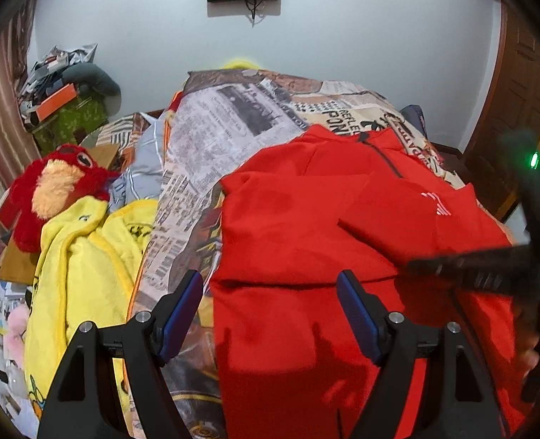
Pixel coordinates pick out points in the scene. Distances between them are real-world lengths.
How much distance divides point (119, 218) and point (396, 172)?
1.513 ft

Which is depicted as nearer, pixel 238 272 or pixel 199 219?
pixel 238 272

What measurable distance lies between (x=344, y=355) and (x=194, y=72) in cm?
65.8

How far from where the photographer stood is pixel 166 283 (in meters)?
0.226

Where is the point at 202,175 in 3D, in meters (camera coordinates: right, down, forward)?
(-0.120, -0.077, 0.368)

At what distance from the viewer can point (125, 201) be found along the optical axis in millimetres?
367

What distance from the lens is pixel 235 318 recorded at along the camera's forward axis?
0.654 ft

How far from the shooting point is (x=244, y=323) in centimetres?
19.5

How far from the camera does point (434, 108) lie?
1.192m

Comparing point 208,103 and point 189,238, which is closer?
point 189,238

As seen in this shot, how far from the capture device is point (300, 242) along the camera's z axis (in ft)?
0.779

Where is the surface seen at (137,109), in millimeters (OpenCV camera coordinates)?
(-919, -759, 1155)

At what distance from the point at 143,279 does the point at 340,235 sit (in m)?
0.240

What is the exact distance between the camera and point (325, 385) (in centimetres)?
14.2

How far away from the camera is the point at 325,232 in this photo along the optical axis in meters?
0.243

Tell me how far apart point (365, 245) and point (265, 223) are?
121mm

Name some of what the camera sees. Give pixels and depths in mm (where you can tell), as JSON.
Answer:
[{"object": "red jacket", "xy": [304, 236], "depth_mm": 242}, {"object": "yellow garment", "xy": [81, 257]}, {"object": "bed", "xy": [240, 130], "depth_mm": 418}]

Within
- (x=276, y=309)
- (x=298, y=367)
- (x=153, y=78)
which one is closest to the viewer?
(x=298, y=367)
